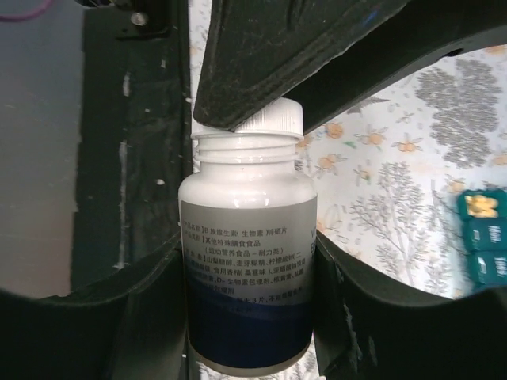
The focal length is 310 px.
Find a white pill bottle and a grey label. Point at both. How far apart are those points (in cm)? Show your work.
White pill bottle: pixel (249, 206), depth ≈ 9.2 cm
Grey label: pixel (252, 255), depth ≈ 9.5 cm
Offset in the image plane ≈ 1.5 cm
Depth offset = 9.5 − 9.2 = 0.3 cm
Total distance = √(offset in the image plane² + depth offset²) = √(1.5² + 0.3²) = 1.5 cm
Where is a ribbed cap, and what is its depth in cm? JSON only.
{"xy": [280, 116], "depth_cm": 9.6}
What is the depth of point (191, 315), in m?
0.112
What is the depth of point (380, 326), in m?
0.060
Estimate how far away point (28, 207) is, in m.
0.338
